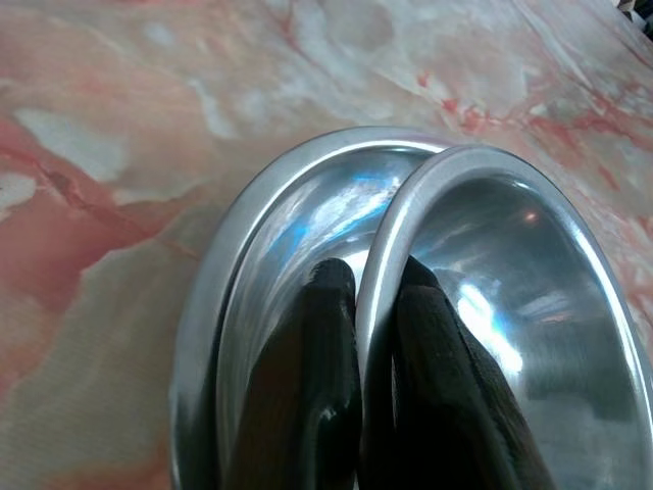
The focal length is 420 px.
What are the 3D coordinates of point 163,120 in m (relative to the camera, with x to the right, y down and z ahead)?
(-0.062, -0.046, 0.155)

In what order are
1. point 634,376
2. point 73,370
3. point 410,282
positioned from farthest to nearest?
point 634,376 → point 73,370 → point 410,282

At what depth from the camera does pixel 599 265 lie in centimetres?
13.9

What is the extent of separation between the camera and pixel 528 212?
13.2 cm

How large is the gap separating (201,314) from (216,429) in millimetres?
27

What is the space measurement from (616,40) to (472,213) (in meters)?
0.642

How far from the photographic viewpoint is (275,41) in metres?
0.208

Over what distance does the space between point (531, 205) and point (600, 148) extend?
0.981ft

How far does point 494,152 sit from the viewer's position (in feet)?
0.368

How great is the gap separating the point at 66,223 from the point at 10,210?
0.55 inches

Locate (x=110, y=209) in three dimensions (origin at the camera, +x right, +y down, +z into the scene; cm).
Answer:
(-6.9, -1.1, 13.1)

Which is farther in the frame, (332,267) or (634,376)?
(634,376)

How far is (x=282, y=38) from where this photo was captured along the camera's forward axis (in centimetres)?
21.1

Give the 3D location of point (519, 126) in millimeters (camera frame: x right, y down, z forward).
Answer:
(139, -86, 300)

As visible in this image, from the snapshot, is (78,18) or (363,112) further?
(363,112)

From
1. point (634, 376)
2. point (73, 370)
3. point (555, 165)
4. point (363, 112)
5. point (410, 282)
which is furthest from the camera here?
point (555, 165)

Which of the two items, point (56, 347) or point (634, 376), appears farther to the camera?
point (634, 376)

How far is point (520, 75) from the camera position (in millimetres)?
345

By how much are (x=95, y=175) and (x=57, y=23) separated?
0.213 feet

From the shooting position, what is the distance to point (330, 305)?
0.067 meters

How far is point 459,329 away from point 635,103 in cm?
56.1

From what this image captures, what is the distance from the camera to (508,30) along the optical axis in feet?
1.247

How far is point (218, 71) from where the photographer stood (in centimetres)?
17.9
